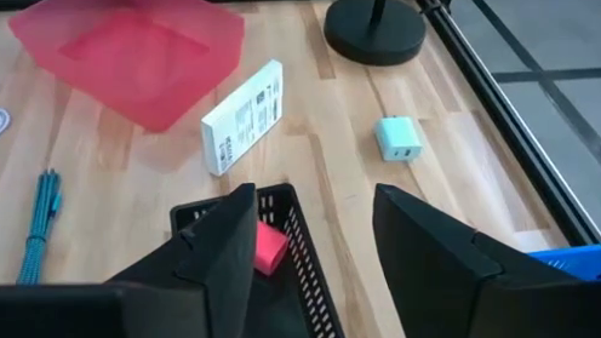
> In the wrist cam view, is the pink plug located at (272, 240) up or down from where the gripper points, and by how much? A rough figure will do. Write numbers in words.
down one hundred fifty-eight millimetres
> How far forward, along the gripper's axis, is the mint-green cube from the tips of the jaws? A rough figure will do. Write numbers in words.
three hundred twenty-six millimetres
> Is the mint-green cube left or right of the robot hand?
right
> How far forward must the end effector still travel before its fingertips draw even with the pink plug located at (272, 240)? A rough figure will do. Write numbers in words.
two hundred seven millimetres
> Is the pink plug located at (272, 240) on the gripper's right or left side?
left
